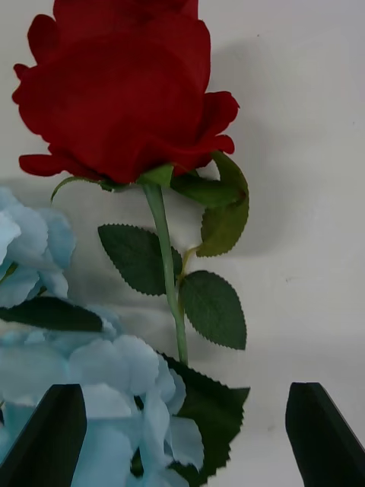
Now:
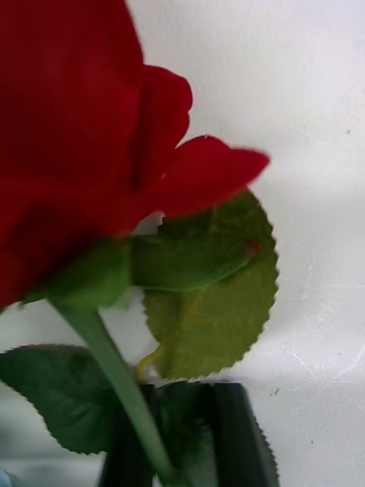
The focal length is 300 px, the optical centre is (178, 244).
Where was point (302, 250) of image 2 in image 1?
[317, 190]
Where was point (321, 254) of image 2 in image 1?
[327, 193]
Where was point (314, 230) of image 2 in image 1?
[325, 178]
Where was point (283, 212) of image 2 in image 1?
[308, 166]
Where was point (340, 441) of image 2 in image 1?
[326, 314]
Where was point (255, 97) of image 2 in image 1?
[301, 101]
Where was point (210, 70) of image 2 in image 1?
[278, 84]
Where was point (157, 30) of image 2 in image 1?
[253, 61]
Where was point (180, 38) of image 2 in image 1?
[265, 66]
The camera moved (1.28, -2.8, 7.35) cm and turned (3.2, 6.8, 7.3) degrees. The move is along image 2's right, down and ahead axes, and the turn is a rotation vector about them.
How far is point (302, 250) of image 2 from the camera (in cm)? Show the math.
In image 1: (317, 190)
Lens distortion: small
With the camera's turn undone = (317, 190) rotated by (-3.2, -6.8, -7.3) degrees = (268, 195)
Parallax in y = 195 - 250 = -55 px
Pixels from centre = 195 - 244 = -49 px
Depth = (focal length * move down - pixels from centre * move ahead) / parallax = (300 * (-2.8) - (-49) * 7.35) / (-55) = (-840 - (-360.15)) / (-55) = -479.85 / (-55) = 8.7 cm
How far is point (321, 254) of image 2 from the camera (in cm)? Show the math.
In image 1: (327, 193)
Lens distortion: small
With the camera's turn undone = (327, 193) rotated by (-3.2, -6.8, -7.3) degrees = (278, 197)
Parallax in y = 197 - 254 = -57 px
Pixels from centre = 197 - 244 = -47 px
Depth = (focal length * move down - pixels from centre * move ahead) / parallax = (300 * (-2.8) - (-47) * 7.35) / (-57) = (-840 - (-345.45)) / (-57) = -494.55 / (-57) = 8.7 cm
